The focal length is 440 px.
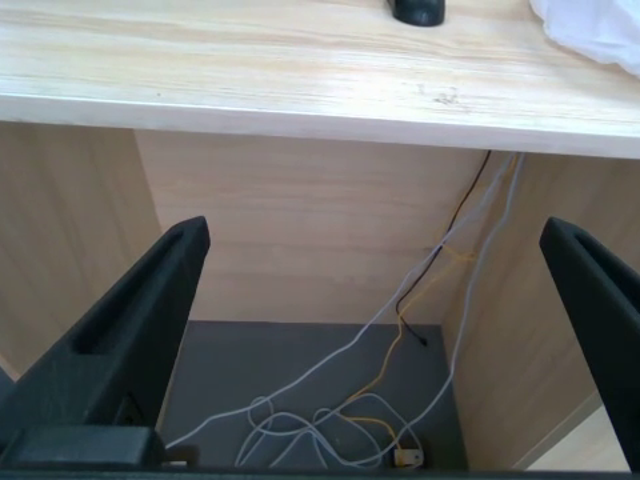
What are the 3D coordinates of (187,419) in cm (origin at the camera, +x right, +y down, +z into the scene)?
(-31.0, 42.0, 104.5)

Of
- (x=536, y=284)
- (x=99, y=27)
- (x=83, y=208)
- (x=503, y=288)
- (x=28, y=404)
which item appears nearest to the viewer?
(x=28, y=404)

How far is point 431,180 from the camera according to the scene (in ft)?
2.887

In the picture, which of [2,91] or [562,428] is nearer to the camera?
[2,91]

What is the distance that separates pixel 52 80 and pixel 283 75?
16.2 centimetres

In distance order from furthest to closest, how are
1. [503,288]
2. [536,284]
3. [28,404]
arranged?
[503,288] > [536,284] > [28,404]

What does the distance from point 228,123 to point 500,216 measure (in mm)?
710

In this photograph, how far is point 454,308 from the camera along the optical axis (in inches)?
44.04

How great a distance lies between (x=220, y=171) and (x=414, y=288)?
559mm

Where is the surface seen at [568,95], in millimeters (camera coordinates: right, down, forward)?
(196, -114, 342)

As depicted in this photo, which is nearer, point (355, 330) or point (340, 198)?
point (340, 198)

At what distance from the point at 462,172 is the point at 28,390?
86.9 centimetres

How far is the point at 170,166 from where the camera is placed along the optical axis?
2.826 ft

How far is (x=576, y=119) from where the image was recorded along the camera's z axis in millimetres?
324

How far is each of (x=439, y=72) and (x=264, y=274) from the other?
0.806 metres

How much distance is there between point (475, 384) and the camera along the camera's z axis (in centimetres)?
99.3

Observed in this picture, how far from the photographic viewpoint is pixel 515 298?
82.3 centimetres

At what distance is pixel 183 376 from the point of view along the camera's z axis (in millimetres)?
1110

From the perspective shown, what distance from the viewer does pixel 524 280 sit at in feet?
2.598

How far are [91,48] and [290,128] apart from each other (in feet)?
0.583

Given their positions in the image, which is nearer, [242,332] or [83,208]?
[83,208]

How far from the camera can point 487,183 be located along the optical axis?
0.869 m

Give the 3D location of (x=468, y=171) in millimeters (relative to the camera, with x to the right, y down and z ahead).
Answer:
(291, -134, 862)
